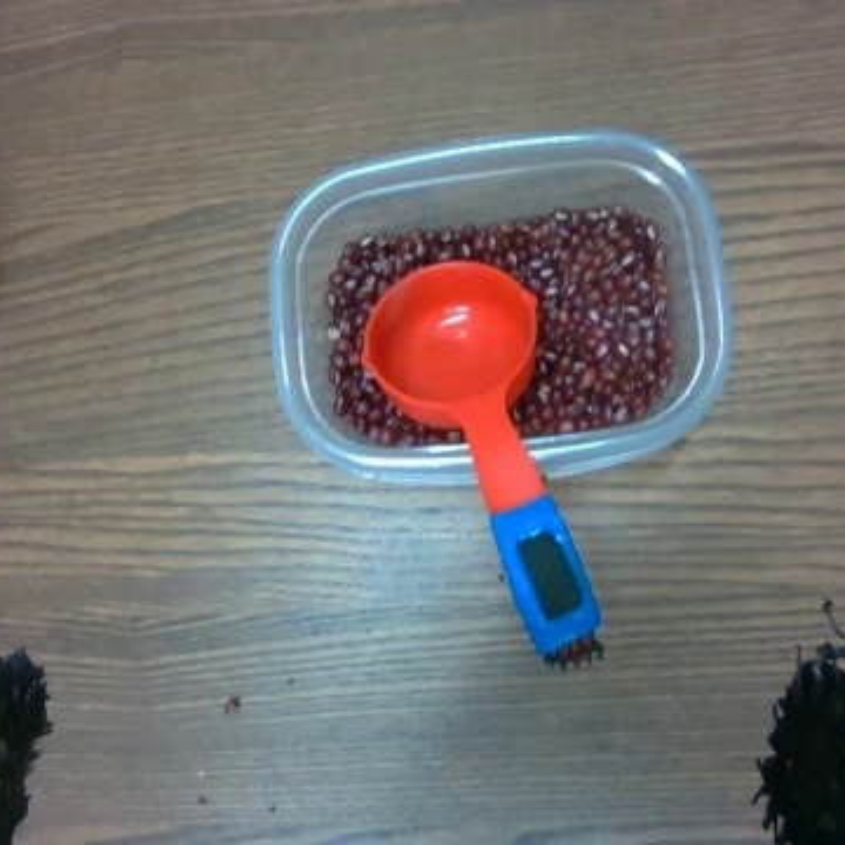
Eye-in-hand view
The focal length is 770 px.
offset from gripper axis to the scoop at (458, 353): Right 15mm, down 30mm
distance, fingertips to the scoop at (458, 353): 215mm
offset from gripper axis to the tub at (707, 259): Right 98mm, up 13mm
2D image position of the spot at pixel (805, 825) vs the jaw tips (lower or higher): Lower
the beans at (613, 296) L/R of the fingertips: Right
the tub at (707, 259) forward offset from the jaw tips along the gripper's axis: 187mm
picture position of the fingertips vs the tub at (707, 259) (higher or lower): Lower
